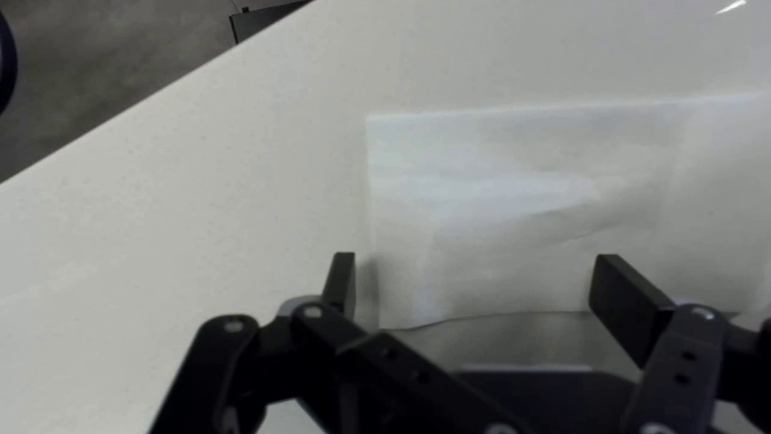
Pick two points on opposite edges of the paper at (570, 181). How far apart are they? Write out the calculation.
Real size ≈ 8.0 cm
Endpoints: (567, 107), (577, 309)
Apparent size = sqrt((577 - 567)^2 + (309 - 107)^2) = 202 px
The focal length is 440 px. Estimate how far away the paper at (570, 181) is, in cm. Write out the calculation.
Distance from the camera = focal length * real size / apparent size = 440 * 8.0 / 202 = 17.4 cm
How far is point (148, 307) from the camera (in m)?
0.169
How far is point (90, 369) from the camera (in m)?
0.171
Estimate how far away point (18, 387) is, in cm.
17.0
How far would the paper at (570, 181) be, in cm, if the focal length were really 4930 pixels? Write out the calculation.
Distance from the camera = focal length * real size / apparent size = 4930 * 8.0 / 202 = 195.2 cm
